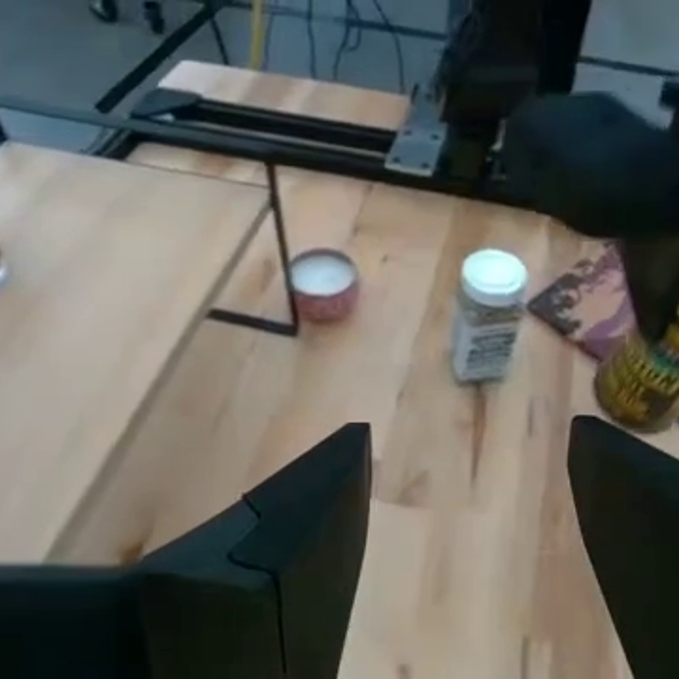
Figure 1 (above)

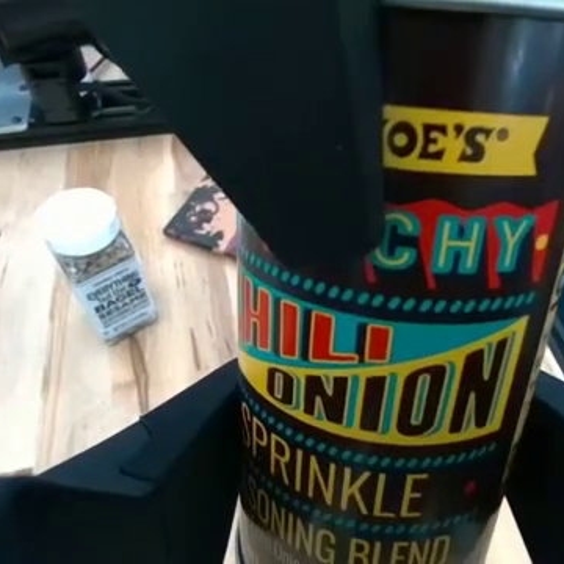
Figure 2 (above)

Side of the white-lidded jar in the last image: left.
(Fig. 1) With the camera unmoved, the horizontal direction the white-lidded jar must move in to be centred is left.
